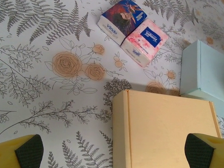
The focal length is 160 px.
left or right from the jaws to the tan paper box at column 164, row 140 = Right
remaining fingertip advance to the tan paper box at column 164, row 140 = 7.5 cm
